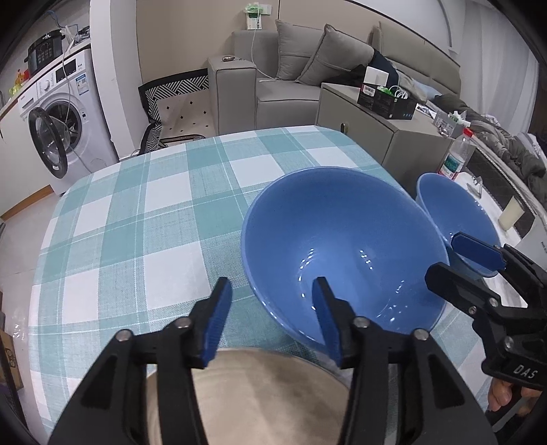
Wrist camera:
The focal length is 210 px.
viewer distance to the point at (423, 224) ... 15.7cm.
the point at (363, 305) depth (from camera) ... 17.6cm.
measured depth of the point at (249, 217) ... 14.4cm.
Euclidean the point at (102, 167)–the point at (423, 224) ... 146.5cm.
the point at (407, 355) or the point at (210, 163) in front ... The point at (407, 355).
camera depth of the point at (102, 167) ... 93.9cm.
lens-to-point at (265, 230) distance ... 16.0cm.
